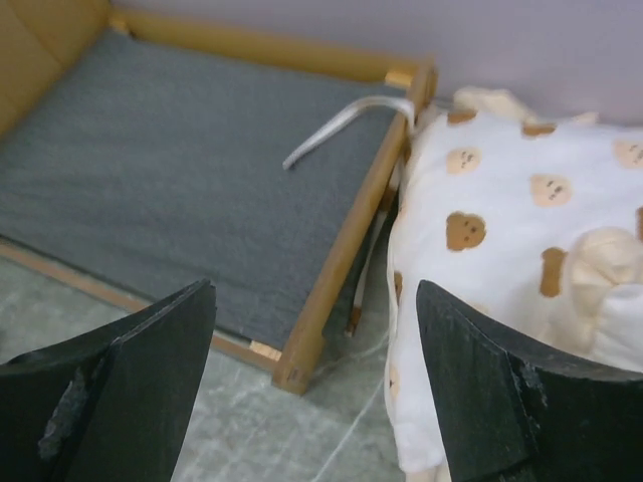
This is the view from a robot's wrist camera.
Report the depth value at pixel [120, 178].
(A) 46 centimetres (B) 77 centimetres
A
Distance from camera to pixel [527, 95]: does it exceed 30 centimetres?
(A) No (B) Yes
B
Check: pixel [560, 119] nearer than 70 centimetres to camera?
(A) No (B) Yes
B
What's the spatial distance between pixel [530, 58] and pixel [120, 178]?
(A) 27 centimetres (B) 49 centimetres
B
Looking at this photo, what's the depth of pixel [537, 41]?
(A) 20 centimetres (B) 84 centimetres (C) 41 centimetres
C
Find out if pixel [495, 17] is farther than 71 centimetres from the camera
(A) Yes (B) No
B
